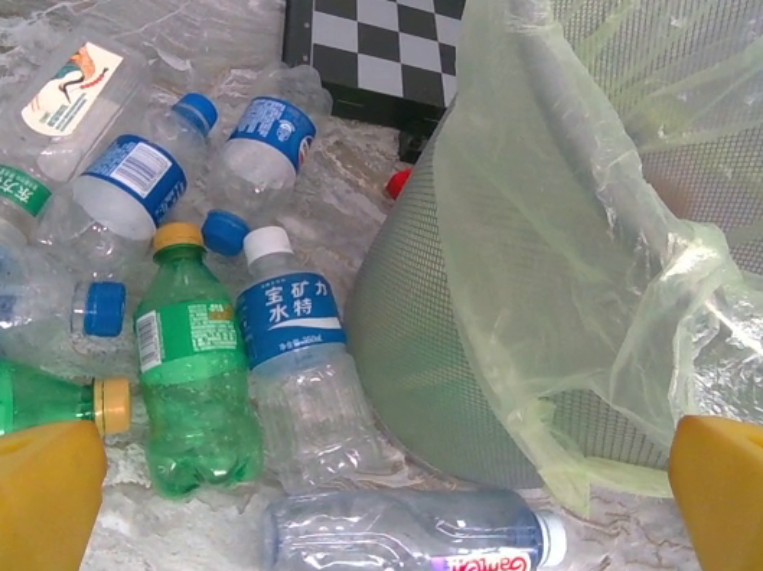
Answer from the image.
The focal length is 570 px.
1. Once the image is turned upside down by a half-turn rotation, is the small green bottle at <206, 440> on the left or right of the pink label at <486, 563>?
Right.
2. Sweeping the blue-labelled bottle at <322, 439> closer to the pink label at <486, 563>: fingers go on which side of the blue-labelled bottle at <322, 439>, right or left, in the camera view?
Left.
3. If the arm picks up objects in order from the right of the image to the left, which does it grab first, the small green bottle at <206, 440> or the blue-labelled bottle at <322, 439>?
The blue-labelled bottle.
